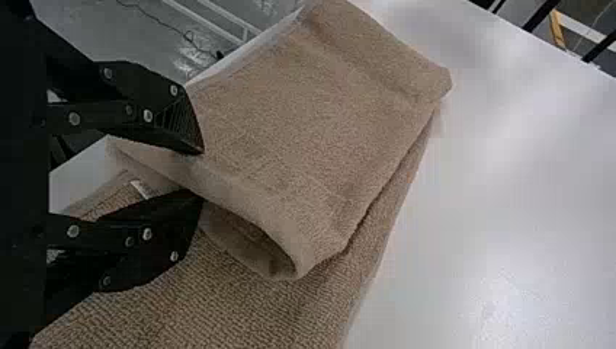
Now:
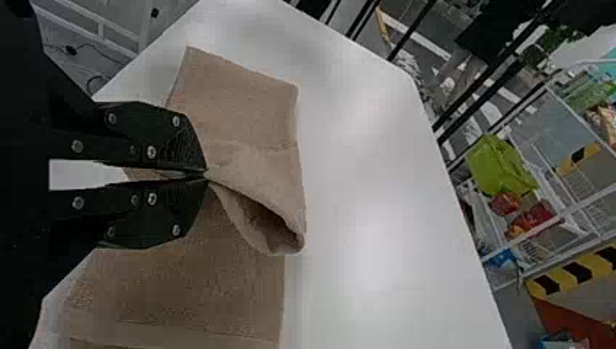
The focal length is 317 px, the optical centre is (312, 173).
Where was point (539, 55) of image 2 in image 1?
out of view
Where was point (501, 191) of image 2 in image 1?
out of view
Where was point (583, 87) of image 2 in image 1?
out of view
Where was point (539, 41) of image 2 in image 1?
out of view
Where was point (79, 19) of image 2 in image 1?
[231, 26]
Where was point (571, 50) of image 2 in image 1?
out of view
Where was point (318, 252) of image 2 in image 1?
out of view
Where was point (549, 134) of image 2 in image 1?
out of view
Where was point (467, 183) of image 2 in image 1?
out of view
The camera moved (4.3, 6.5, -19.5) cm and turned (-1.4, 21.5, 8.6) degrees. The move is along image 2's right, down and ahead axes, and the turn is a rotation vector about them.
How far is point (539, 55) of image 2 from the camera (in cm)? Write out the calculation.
In image 1: out of view, so can't triangulate
Depth ≈ 795.6 cm
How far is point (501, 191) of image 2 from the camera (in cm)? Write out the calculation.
In image 1: out of view, so can't triangulate
Depth ≈ 162.6 cm
